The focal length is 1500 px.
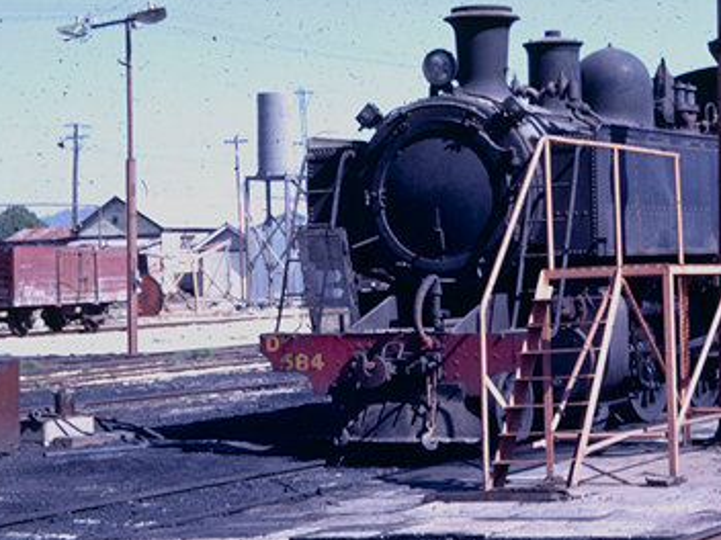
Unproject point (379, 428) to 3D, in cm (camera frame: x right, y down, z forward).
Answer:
(17, 138, 1309)

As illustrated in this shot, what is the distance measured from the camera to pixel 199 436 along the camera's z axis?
632 inches

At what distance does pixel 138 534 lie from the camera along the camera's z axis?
396 inches

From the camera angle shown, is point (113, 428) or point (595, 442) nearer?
point (595, 442)

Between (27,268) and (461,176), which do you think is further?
(27,268)

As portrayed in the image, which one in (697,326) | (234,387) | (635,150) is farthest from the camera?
(234,387)

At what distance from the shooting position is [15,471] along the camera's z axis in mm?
13784

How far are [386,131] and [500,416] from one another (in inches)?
119

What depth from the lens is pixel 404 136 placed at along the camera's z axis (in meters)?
13.8

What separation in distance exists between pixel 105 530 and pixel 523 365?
3308 mm

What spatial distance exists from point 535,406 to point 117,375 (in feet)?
47.4

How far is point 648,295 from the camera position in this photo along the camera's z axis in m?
14.4

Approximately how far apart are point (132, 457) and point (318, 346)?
8.28 feet

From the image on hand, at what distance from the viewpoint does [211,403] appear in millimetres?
19696

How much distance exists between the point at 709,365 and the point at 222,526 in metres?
7.40

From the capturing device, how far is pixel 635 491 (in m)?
11.1

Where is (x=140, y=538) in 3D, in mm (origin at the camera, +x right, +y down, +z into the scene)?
(-1400, 1729, 9861)

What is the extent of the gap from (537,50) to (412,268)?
253 cm

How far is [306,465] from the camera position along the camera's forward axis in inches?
521

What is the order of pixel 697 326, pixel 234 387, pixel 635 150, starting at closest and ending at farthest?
1. pixel 635 150
2. pixel 697 326
3. pixel 234 387

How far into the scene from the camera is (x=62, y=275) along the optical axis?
41611 mm

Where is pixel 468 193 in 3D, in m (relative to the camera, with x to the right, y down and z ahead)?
(0.95, -0.68, 13.31)

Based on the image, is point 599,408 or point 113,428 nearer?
point 599,408
